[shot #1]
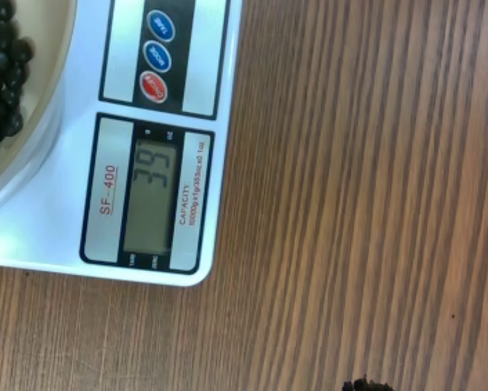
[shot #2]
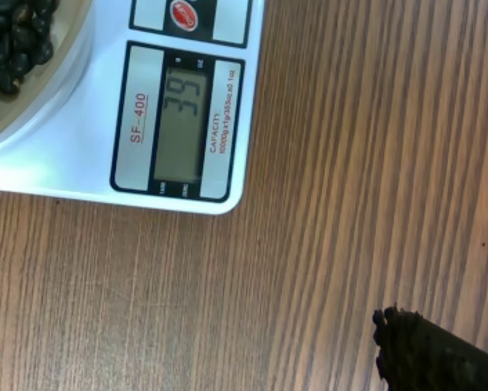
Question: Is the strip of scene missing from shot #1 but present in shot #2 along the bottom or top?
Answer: bottom

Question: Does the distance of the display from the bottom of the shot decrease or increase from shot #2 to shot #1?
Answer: decrease

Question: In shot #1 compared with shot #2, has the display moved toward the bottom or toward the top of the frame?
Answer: toward the bottom

